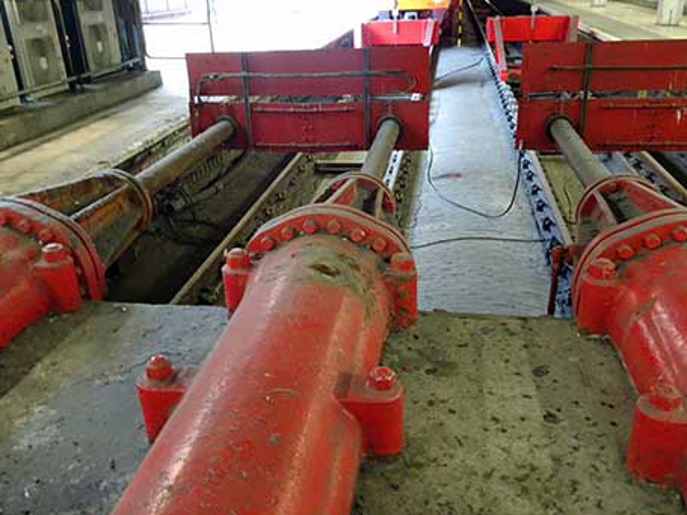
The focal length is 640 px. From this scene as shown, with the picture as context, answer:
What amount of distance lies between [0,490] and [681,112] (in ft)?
14.7

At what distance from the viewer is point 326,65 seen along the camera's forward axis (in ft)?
14.6

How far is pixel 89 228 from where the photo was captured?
9.44 feet

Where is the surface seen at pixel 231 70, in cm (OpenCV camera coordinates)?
(-79, -132, 453)

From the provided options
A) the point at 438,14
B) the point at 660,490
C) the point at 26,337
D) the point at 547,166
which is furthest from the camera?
the point at 438,14

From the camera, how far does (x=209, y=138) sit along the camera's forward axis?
4375 millimetres

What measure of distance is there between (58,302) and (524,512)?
6.29ft

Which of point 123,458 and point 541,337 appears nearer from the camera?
point 123,458

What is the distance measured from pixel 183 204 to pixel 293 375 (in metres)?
4.39

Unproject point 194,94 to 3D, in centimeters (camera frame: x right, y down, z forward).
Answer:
(-108, -118, 465)

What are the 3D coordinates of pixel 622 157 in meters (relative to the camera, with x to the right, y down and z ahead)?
(3.17, -1.13, 7.28)

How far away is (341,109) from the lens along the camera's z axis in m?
4.56

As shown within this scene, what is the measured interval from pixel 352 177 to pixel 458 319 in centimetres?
79

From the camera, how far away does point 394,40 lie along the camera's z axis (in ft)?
40.3

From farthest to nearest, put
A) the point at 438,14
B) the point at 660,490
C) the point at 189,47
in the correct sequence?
1. the point at 438,14
2. the point at 189,47
3. the point at 660,490

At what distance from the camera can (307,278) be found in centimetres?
182

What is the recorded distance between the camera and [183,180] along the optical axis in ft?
18.5

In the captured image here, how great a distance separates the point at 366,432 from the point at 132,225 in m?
2.09

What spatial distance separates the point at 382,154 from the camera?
3846 millimetres

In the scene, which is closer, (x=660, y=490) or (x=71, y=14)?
(x=660, y=490)

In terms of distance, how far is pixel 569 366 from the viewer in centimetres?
204

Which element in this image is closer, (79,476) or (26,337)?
(79,476)

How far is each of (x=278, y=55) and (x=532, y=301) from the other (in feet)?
7.86
